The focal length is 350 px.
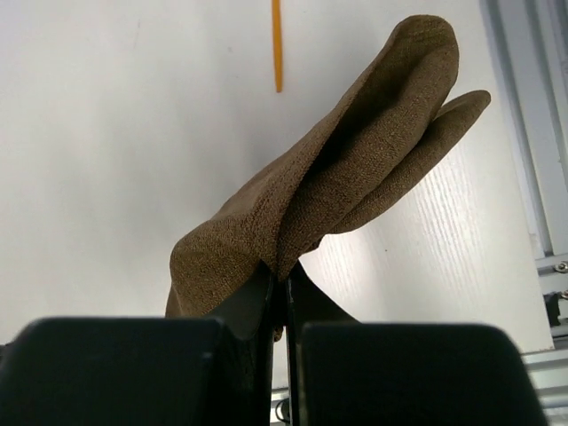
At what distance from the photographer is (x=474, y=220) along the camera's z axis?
350 mm

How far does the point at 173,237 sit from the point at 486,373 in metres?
0.420

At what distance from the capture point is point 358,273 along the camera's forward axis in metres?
0.383

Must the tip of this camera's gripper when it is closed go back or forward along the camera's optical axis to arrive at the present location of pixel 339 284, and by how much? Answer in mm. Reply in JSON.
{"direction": "forward", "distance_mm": 240}

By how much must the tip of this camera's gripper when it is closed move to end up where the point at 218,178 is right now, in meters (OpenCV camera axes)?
(-0.073, -0.056, 0.246)

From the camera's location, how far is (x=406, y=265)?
37.2 centimetres

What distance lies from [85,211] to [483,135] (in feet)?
1.529

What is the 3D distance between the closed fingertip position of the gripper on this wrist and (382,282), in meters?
0.261

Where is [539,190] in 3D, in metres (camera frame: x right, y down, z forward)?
(0.247, -0.022, 0.335)

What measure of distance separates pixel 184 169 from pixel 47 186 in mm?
197

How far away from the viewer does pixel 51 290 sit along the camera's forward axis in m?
0.476

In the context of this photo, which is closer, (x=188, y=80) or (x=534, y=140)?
(x=534, y=140)

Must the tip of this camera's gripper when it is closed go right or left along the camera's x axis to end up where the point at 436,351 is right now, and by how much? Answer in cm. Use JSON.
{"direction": "right", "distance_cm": 1.7}

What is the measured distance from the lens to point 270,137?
1.231 ft

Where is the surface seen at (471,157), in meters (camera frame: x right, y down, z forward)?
(0.184, -0.054, 0.340)

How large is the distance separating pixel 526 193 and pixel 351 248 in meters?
0.179

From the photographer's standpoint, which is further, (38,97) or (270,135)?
(38,97)

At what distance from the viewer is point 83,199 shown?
0.438 m

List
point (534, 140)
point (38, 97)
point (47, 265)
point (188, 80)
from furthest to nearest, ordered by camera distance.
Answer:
point (47, 265)
point (38, 97)
point (188, 80)
point (534, 140)

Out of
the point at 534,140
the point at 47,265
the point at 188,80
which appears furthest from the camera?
the point at 47,265

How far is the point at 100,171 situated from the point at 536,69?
0.479 meters

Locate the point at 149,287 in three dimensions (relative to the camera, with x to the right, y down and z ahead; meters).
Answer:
(-0.173, 0.096, 0.442)

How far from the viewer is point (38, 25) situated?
41.2 centimetres

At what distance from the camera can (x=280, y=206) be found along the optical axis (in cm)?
12.8

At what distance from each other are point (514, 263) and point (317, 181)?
1.014 ft

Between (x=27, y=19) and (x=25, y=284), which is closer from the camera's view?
(x=27, y=19)

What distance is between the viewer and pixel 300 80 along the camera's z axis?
1.178 feet
